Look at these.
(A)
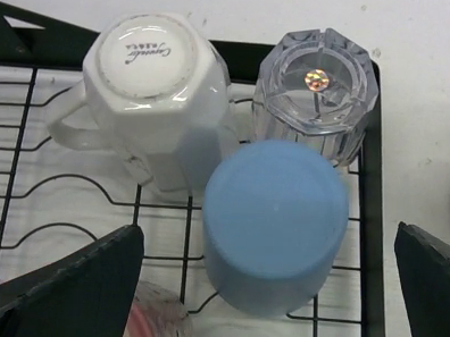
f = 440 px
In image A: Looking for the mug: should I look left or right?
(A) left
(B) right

(A) left

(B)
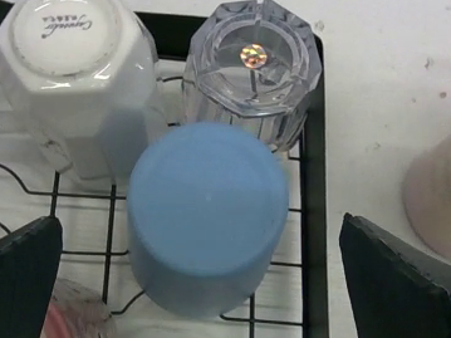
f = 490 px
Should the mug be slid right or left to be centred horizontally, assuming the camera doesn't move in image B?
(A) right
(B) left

(A) right

